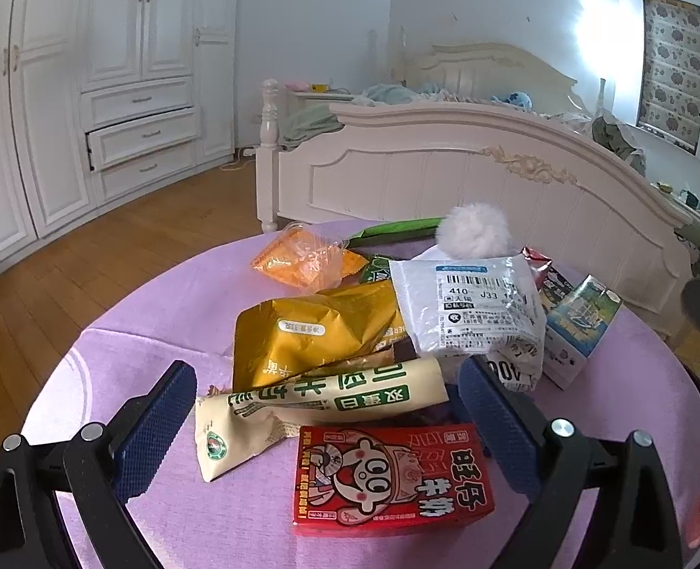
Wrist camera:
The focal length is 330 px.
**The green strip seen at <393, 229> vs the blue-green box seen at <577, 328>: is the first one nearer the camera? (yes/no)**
no

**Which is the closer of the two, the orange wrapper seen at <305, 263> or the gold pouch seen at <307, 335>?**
gold pouch

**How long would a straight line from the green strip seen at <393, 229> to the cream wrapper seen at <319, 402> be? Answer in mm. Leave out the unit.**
195

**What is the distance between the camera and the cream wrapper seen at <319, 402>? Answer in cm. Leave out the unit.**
12.7

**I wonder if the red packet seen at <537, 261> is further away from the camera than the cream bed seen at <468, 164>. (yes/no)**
no

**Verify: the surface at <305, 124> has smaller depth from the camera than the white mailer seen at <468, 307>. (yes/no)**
no

